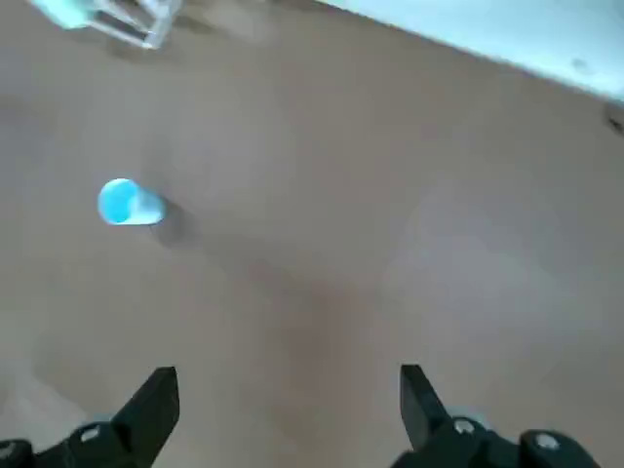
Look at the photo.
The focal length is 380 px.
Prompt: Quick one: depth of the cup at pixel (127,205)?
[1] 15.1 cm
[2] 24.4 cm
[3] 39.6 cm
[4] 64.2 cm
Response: 4

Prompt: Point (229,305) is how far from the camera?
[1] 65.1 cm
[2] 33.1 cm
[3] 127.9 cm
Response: 1

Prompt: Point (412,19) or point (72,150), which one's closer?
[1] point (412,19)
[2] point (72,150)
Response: 1

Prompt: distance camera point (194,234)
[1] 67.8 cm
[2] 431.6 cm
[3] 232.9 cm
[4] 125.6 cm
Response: 1

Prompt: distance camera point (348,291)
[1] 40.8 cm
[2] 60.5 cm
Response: 2

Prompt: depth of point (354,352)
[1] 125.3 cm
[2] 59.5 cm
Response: 2

